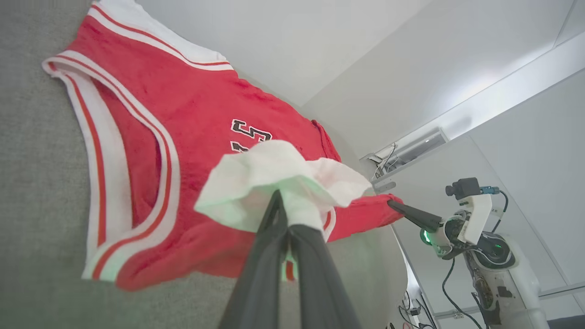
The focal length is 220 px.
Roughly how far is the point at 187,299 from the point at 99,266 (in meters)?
0.06

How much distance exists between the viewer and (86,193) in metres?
0.13

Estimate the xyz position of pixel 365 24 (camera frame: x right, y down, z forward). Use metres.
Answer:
(0.206, -0.353, 0.578)

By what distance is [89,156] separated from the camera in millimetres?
140

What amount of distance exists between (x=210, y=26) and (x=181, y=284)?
0.47 meters

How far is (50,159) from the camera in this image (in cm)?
12.2

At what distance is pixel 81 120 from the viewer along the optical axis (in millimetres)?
147

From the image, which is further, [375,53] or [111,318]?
[375,53]

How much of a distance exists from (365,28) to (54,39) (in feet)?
2.08

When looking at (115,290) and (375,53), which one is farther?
(375,53)

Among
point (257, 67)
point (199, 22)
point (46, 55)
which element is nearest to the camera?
point (46, 55)

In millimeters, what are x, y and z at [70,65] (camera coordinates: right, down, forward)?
(-164, -69, 159)

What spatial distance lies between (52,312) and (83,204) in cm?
5.5

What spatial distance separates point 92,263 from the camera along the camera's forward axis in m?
0.12

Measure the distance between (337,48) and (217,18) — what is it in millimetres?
339

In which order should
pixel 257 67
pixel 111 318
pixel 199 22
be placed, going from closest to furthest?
pixel 111 318
pixel 199 22
pixel 257 67

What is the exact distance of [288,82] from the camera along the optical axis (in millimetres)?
669

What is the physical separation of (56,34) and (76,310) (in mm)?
197

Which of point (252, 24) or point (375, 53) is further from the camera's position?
point (375, 53)

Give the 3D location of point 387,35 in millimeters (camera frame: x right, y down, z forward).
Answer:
(294, -358, 639)

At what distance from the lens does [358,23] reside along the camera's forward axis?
22.49 inches

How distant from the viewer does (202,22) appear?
0.43 meters

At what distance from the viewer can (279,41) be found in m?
0.53
